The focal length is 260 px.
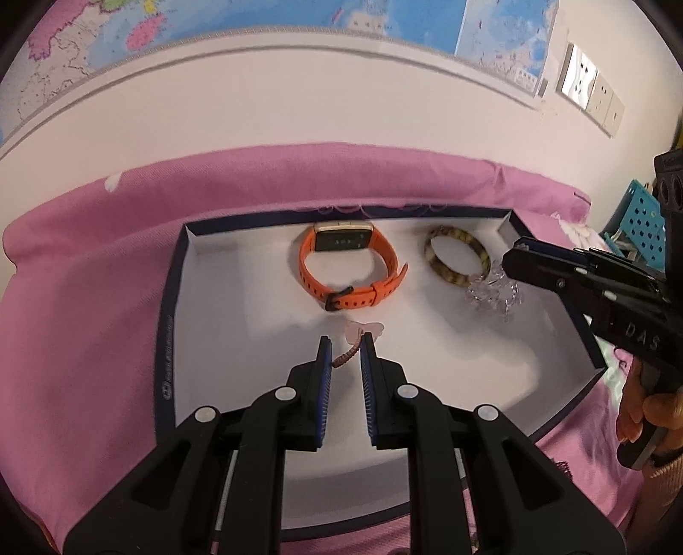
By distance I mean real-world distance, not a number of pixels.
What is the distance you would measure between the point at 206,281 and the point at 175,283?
2.6cm

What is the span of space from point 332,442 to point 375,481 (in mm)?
32

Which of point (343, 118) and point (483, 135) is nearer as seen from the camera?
point (343, 118)

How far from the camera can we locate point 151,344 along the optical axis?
127 millimetres

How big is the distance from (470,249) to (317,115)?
0.183 meters

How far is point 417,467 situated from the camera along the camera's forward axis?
50 mm

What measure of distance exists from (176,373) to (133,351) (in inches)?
1.86

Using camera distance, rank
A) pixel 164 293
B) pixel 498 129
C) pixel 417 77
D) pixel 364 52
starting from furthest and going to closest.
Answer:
pixel 498 129, pixel 417 77, pixel 364 52, pixel 164 293

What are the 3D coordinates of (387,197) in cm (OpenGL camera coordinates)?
(4.5, 7.9, -25.7)

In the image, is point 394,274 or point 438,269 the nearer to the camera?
point 394,274

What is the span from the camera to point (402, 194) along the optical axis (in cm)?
25.9

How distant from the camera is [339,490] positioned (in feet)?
0.321

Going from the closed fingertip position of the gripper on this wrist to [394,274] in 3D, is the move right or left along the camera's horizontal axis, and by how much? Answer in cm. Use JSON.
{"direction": "right", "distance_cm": 3.2}

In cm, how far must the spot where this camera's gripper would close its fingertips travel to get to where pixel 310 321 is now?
3.2

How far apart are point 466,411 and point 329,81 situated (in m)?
0.242

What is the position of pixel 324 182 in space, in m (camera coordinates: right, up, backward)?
(-0.018, 0.086, -0.231)

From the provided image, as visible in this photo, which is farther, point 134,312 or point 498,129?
point 498,129

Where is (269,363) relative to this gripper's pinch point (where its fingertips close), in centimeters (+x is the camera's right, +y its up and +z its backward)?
(-4.1, -1.4, -0.5)

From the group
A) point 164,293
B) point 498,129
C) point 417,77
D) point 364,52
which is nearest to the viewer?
point 164,293

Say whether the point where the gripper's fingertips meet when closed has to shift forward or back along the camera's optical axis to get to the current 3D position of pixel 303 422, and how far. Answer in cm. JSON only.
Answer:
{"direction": "back", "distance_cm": 6.1}

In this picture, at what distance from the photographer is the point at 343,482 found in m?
0.101

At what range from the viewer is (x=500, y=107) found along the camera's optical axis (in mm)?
216

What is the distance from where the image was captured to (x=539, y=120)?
0.229 meters

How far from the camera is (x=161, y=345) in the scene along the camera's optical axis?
10.6 cm

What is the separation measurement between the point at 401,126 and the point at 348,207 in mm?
121

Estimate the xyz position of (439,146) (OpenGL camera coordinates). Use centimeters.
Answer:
(10.5, 14.2, -25.0)

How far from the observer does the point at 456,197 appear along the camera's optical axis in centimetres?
27.7
